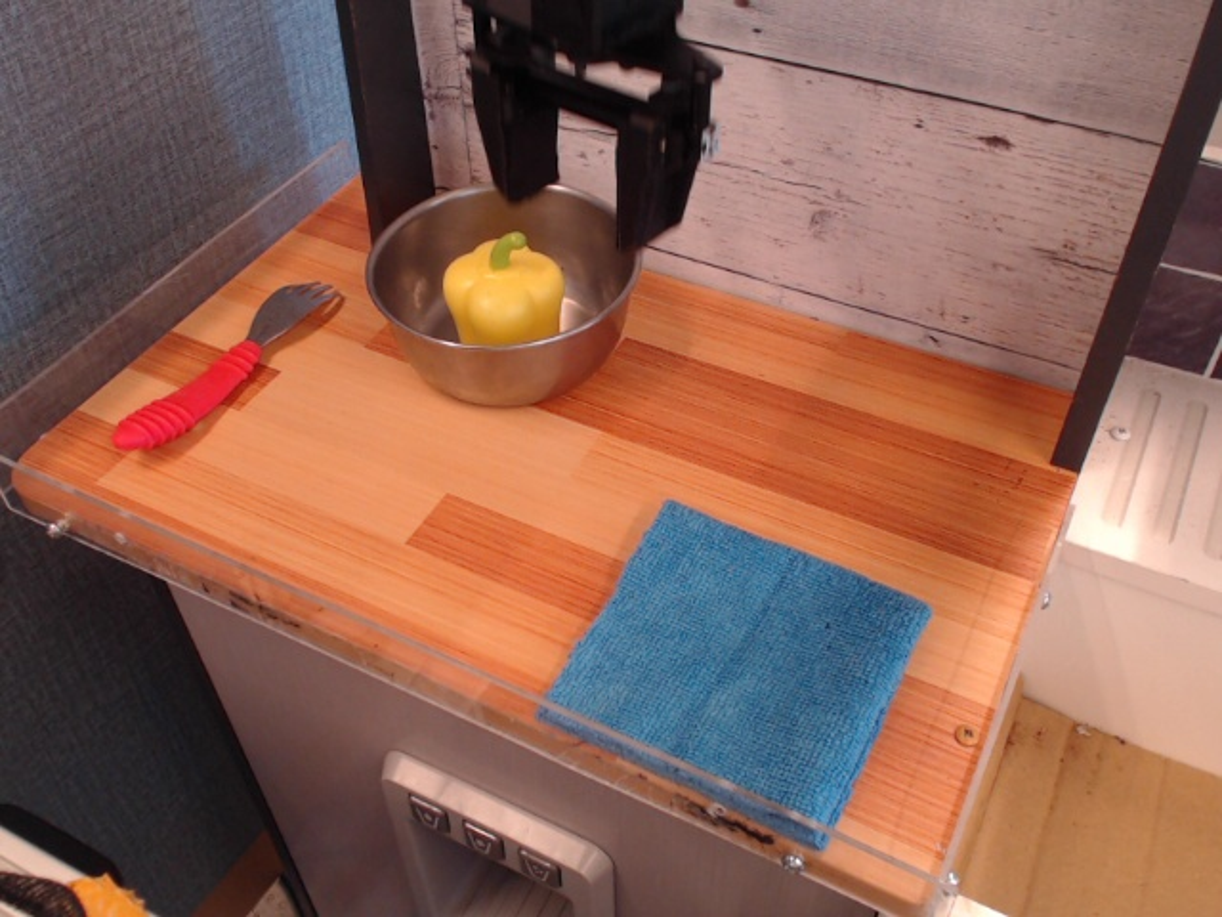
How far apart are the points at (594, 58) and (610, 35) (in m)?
0.009
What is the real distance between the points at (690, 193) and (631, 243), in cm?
2.7
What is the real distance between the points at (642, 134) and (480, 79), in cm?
7.2
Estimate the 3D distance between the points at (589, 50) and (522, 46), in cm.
4.6
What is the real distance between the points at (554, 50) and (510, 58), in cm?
3.4
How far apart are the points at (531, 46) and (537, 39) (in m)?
0.035
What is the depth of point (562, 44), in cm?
37.0
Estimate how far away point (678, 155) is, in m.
0.370
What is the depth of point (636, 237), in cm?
38.9
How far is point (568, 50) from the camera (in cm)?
36.7
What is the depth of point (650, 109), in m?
0.364
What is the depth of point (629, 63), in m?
0.359
